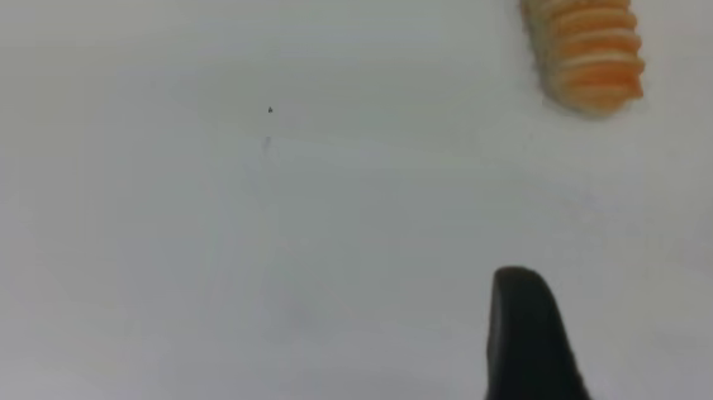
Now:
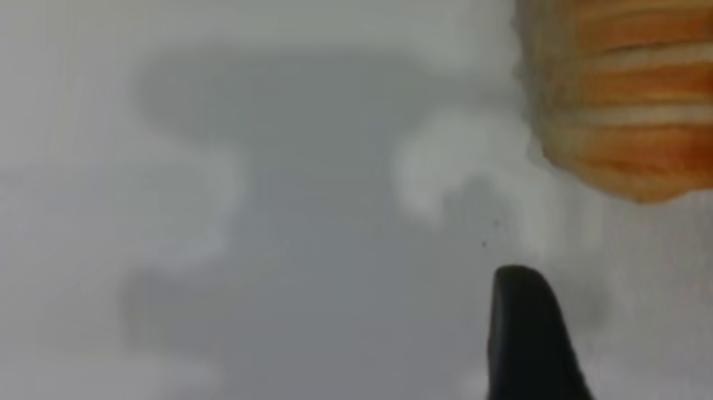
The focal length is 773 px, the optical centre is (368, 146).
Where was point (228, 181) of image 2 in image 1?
[392, 118]
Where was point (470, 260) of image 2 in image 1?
[518, 152]
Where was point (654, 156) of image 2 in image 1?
[598, 77]
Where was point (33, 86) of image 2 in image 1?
[300, 80]
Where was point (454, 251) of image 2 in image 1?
[508, 148]
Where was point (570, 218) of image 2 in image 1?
[569, 131]
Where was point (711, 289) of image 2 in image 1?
[651, 164]
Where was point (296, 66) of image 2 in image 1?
[422, 67]
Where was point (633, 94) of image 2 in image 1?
[583, 50]
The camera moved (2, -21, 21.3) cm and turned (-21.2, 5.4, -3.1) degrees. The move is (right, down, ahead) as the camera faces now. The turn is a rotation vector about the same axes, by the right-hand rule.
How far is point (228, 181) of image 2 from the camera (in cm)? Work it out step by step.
In image 1: (392, 118)
Lens distortion: small
With the camera's turn undone = (392, 118) rotated by (21.2, -5.4, 3.1) degrees = (327, -187)
Parallax in y = -187 - 181 = -368 px
Pixels from centre = -187 - 146 = -333 px
Depth = (focal length * move down - pixels from centre * move ahead) / parallax = (773 * (-21) - (-333) * 21.3) / (-368) = (-16233 - (-7092.9)) / (-368) = -9140.1 / (-368) = 24.8 cm
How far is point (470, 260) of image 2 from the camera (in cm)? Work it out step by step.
In image 1: (518, 152)
Lens distortion: small
With the camera's turn undone = (518, 152) rotated by (21.2, -5.4, 3.1) degrees = (458, -138)
Parallax in y = -138 - 260 = -398 px
Pixels from centre = -138 - 146 = -284 px
Depth = (focal length * move down - pixels from centre * move ahead) / parallax = (773 * (-21) - (-284) * 21.3) / (-398) = (-16233 - (-6049.2)) / (-398) = -10183.8 / (-398) = 25.6 cm
